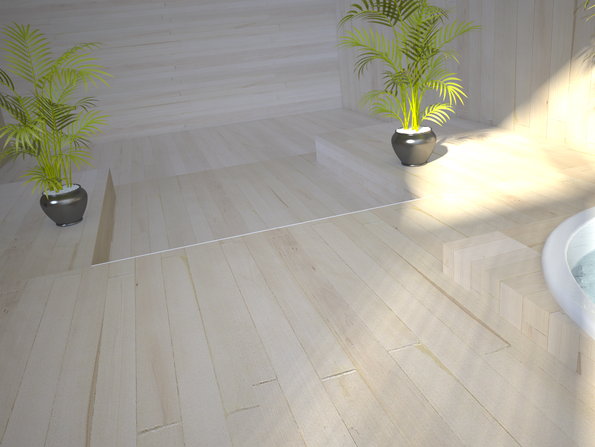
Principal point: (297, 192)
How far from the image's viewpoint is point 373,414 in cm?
135

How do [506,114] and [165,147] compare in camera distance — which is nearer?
[506,114]

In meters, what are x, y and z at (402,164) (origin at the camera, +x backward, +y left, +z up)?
(-3.53, -0.72, 0.19)

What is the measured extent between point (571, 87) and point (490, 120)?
944mm

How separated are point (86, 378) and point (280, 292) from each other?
745 mm

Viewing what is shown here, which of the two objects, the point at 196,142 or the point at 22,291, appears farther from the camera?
the point at 196,142

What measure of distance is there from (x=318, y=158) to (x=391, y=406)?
11.6 feet

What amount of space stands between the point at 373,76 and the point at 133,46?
313cm

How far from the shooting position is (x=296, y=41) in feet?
24.0

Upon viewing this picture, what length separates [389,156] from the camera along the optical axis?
380cm

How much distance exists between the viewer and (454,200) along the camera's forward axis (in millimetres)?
2795

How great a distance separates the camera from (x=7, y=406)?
4.99 feet

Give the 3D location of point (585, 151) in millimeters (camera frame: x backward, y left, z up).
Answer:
(-3429, -1919, 273)

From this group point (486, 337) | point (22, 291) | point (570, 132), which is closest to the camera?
point (486, 337)

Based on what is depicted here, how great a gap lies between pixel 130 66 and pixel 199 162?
2.29 meters

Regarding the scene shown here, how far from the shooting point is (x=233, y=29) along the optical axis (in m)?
7.03

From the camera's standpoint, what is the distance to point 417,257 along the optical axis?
2.19m

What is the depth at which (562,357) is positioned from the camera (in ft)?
4.83

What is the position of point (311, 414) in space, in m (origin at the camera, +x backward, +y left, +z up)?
(-1.37, -0.04, -0.59)

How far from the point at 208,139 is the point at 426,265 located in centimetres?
467

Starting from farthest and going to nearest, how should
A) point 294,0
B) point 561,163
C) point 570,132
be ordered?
point 294,0
point 570,132
point 561,163

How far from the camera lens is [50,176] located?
291cm

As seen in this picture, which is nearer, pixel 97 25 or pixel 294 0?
pixel 97 25
